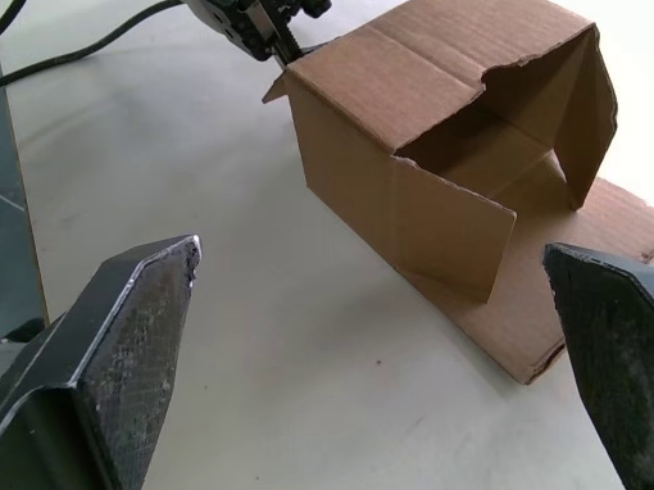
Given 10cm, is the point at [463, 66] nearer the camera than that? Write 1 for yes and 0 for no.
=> 0
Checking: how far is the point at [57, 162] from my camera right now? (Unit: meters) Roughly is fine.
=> 0.27m
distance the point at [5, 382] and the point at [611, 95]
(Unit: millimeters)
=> 191mm
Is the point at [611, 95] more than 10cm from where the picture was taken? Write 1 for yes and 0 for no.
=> 1
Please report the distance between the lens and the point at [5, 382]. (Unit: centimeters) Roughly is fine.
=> 6cm
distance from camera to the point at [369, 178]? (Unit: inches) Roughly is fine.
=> 7in
